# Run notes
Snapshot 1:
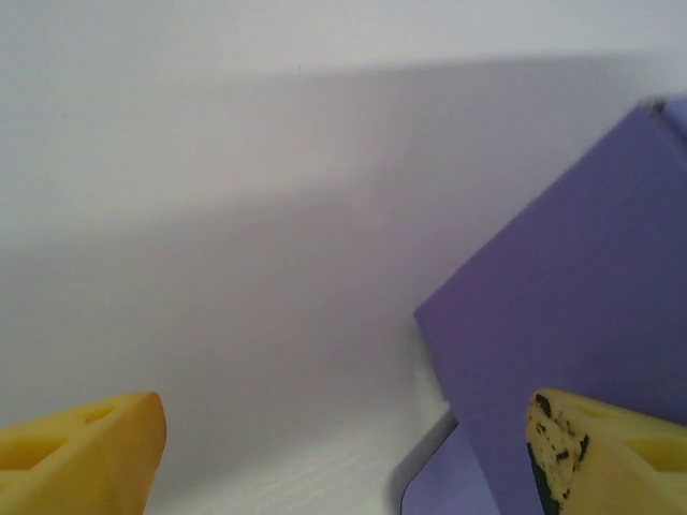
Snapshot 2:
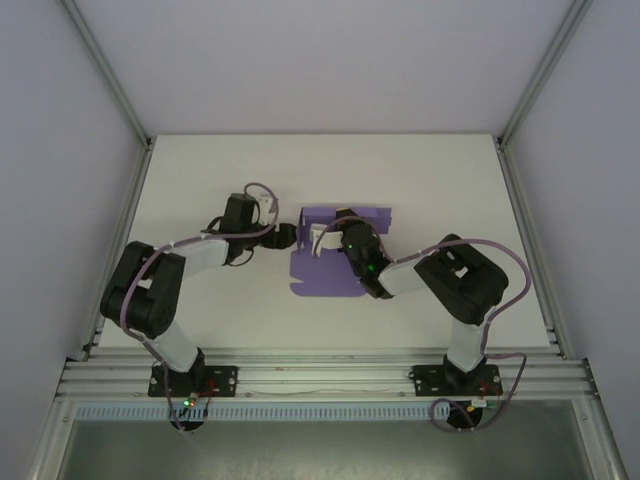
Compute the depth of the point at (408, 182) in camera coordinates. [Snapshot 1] 18.0 cm
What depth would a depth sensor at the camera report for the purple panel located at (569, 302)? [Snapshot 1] 9.5 cm
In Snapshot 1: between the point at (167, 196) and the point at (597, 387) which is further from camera the point at (167, 196)
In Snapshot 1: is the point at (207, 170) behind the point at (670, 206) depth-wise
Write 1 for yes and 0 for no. 1
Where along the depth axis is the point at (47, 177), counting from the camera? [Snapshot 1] 13.0 cm
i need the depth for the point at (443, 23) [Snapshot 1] 21.7 cm
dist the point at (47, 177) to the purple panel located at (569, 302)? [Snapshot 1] 15.1 cm
